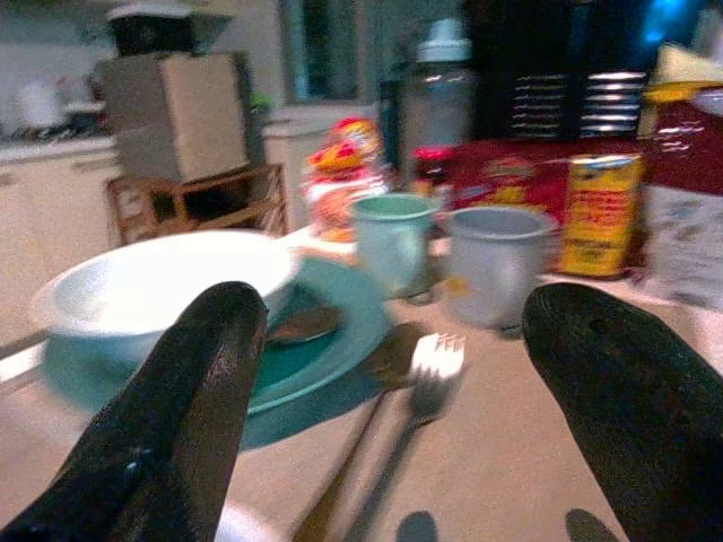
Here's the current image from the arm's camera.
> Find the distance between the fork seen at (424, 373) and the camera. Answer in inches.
That's 11.6 inches.
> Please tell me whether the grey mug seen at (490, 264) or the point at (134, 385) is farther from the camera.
Looks like the grey mug seen at (490, 264).
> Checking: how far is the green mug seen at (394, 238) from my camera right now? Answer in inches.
Looks like 15.4 inches.
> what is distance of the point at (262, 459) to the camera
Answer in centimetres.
I'd estimate 24.2 centimetres.
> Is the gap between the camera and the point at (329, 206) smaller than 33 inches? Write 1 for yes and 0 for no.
1
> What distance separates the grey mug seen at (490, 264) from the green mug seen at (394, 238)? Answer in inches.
3.4 inches or so.
